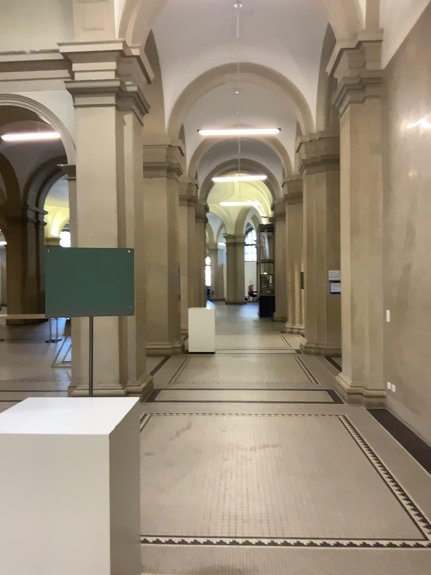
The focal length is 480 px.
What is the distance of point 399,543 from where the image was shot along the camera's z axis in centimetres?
286

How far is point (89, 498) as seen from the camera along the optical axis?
6.43ft

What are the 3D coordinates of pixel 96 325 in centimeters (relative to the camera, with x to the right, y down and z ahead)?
(-70, 26, 282)

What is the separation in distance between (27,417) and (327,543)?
194 centimetres

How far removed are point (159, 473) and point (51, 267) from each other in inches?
82.1

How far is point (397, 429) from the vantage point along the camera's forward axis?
4922 mm

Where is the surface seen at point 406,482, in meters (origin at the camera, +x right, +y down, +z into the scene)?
(1.49, 1.57, 3.71)

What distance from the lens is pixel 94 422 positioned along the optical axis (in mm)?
2084

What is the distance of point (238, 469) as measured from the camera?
402 cm

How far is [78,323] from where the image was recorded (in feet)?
9.09

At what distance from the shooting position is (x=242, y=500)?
3.45m

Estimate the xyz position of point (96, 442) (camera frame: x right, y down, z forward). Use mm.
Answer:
(-487, 665, 1974)

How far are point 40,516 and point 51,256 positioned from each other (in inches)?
54.2

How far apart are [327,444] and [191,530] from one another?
193cm

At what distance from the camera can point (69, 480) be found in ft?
6.43

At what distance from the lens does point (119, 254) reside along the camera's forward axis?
113 inches
